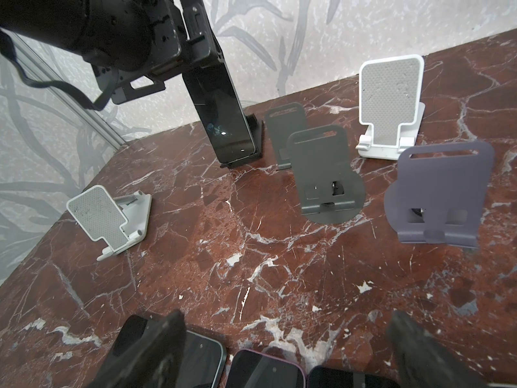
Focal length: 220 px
What planar move lines the claw up with the purple-grey stand at (x=435, y=197), no forward motion? Answer in centimeters. Round it. Answer: Slide 13 centimetres to the right and 1 centimetre up.
By how much should the gripper move forward to bring its tips level with the purple-grey stand at (x=435, y=197)? Answer in centimeters. Round it. Answer: 10 centimetres or so.
Shift needed to aim at the phone at (x=256, y=371), excluding any forward motion? Answer in centimeters. Round it. Answer: Shift 2 centimetres to the left and 12 centimetres down.
